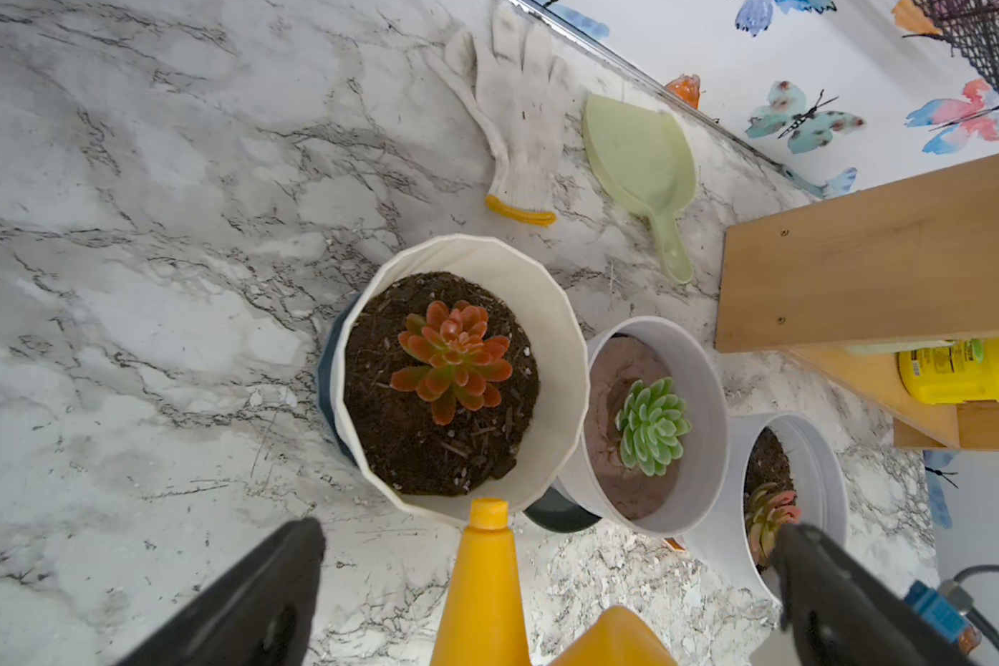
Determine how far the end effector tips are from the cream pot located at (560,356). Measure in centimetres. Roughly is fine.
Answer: 21 centimeters
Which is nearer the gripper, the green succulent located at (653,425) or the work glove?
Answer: the green succulent
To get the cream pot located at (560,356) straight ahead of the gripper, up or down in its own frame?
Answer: down
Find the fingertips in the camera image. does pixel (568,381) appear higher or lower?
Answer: higher
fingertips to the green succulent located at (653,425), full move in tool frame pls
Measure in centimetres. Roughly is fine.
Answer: right: 7 centimeters / down: 14 centimeters / forward: 18 centimeters
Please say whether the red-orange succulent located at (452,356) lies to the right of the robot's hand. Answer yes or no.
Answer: no
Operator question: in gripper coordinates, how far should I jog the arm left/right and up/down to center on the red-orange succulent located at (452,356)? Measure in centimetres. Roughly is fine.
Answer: left: 5 centimeters / down: 7 centimeters
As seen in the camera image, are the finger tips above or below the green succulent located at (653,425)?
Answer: below
